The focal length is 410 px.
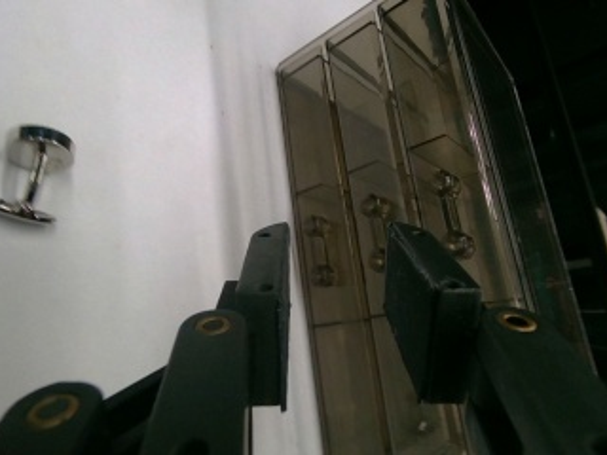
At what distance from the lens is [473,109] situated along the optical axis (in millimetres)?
171

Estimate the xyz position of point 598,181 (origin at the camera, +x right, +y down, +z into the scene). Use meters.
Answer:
(1.137, -0.179, 1.578)

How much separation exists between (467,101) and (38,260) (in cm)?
17.0

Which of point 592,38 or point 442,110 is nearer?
point 442,110

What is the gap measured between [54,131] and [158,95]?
6.1cm

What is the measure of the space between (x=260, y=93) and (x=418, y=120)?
0.095 meters

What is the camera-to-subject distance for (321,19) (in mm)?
314

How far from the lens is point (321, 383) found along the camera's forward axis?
8.01 inches

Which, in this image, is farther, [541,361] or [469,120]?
[469,120]

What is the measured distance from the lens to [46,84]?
14.2 cm

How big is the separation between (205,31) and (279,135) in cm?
6.6

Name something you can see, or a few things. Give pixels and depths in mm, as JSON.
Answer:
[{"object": "smoky drawer box", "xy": [414, 162], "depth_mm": 183}, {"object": "stud", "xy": [31, 188], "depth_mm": 128}]

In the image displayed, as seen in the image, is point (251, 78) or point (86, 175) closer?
point (86, 175)

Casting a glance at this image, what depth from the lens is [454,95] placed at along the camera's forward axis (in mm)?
176

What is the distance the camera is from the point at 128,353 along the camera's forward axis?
0.142 m

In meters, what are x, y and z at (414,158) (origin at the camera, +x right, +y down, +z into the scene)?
(0.049, -0.031, 0.183)

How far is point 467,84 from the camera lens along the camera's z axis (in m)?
0.174

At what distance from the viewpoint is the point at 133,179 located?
0.522ft
